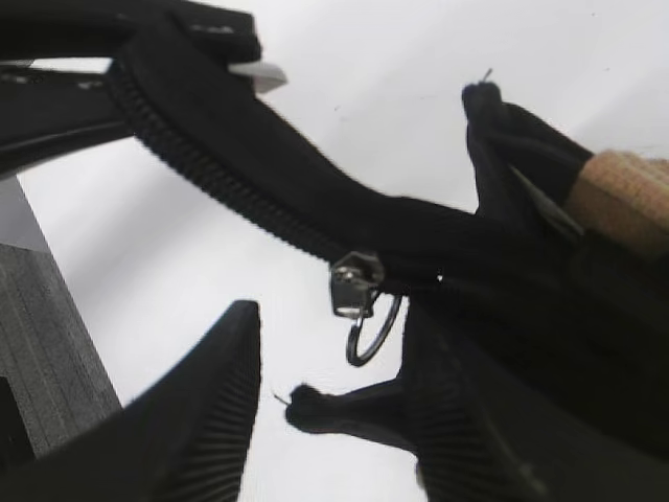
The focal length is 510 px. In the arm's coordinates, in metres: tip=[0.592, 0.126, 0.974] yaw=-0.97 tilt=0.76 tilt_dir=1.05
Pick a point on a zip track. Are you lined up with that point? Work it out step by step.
Zip track: at (208, 145)
Where the gripper would land if lowered vertically: (458, 350)
Error right in the image ≈ -0.006 m
Error up in the image ≈ 0.033 m
Image right, in the arm's axes = (cos(yaw), sin(yaw)) = (cos(-0.97), sin(-0.97)) = (0.565, -0.825)
Image up, in the arm's axes = (-sin(yaw), cos(yaw)) = (0.825, 0.565)
Move = error right * image right + error up * image up = -0.006 * (0.565, -0.825) + 0.033 * (0.825, 0.565) = (0.024, 0.024) m
Target = tip + move = (0.592, 0.126) + (0.024, 0.024) = (0.616, 0.150) m
Distance to move = sqrt(0.024^2 + 0.024^2) = 0.034 m
Lined up (within 0.02 m)? 0.034 >= 0.02, so no
